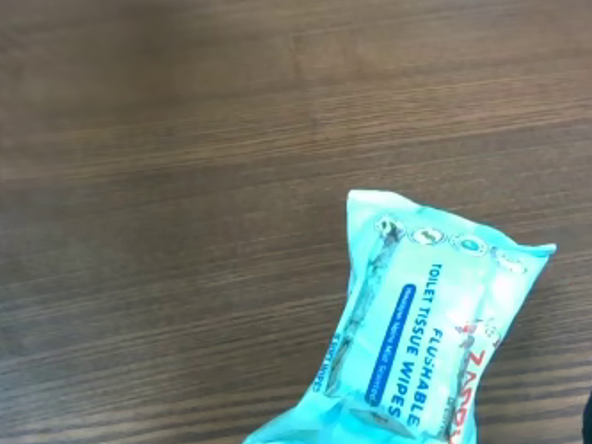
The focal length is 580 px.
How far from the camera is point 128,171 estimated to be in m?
0.290

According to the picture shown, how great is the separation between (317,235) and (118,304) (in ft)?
0.301

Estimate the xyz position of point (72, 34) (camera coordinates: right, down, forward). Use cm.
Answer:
(-14.3, -11.9, 36.3)

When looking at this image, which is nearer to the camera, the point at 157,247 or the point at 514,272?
the point at 514,272

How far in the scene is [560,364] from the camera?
0.737ft

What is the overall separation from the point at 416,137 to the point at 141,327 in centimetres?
16.7

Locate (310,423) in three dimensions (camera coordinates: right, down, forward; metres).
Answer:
(0.004, 0.062, 0.178)

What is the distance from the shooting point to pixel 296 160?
293 mm

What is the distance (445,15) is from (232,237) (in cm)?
21.7

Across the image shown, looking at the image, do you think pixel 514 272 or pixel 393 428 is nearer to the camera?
pixel 393 428

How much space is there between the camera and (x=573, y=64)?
338mm

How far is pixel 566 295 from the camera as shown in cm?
24.3

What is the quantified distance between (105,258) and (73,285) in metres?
0.018

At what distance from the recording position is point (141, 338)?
234 millimetres

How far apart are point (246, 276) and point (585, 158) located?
7.16 inches

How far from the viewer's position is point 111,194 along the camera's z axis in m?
0.281

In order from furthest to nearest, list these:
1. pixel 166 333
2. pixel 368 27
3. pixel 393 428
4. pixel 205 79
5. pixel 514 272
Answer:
pixel 368 27, pixel 205 79, pixel 166 333, pixel 514 272, pixel 393 428

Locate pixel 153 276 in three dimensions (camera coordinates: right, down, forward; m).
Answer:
(-0.062, 0.024, 0.252)

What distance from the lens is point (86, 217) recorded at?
0.893ft

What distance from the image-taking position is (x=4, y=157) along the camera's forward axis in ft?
0.973

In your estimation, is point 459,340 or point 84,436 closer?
point 459,340

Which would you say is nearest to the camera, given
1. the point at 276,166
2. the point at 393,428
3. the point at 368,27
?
the point at 393,428

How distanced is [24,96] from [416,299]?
0.838 feet
